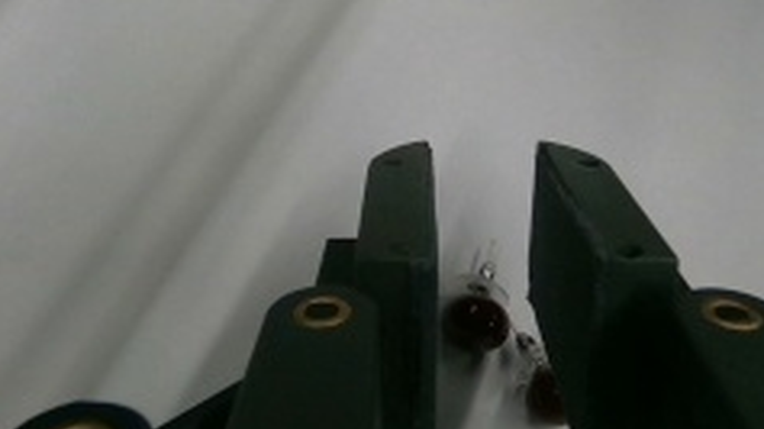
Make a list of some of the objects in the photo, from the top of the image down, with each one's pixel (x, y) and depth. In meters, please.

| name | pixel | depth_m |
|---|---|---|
| small dark red ornament | [478, 320] | 0.118 |
| small dark red ornament | [536, 379] | 0.117 |

